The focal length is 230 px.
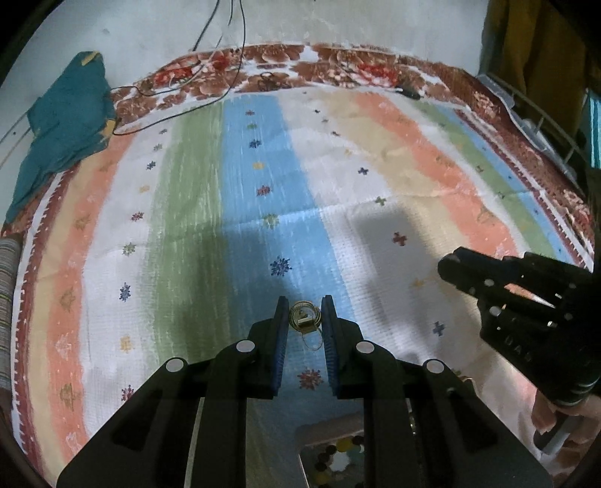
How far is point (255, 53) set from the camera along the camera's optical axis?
1.823ft

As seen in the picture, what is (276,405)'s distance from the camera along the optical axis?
6.45 inches

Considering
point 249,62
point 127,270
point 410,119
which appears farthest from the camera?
point 249,62

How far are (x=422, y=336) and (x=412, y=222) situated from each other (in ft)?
0.475

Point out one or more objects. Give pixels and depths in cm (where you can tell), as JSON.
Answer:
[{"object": "teal cloth", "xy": [68, 124]}, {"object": "striped bedspread", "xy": [338, 158], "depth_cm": 33.3}, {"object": "gold coiled ornament", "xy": [305, 318], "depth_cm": 11.9}]

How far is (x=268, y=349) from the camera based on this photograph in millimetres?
80

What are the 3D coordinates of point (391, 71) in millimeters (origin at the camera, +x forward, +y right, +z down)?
(580, 297, -603)

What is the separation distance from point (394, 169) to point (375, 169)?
3.5 centimetres

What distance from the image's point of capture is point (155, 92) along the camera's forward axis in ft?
1.541

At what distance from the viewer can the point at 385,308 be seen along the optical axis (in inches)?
8.56

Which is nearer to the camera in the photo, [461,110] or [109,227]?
[109,227]

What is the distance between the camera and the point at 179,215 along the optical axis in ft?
0.873

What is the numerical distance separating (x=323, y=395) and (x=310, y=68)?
777 millimetres

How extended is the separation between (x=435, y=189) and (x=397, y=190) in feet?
0.253

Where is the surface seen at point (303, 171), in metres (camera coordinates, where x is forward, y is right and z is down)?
(0.314, -0.001, -0.108)

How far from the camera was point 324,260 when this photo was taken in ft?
0.794

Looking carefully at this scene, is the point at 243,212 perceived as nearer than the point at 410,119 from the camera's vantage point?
Yes

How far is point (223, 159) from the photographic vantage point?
1.067ft
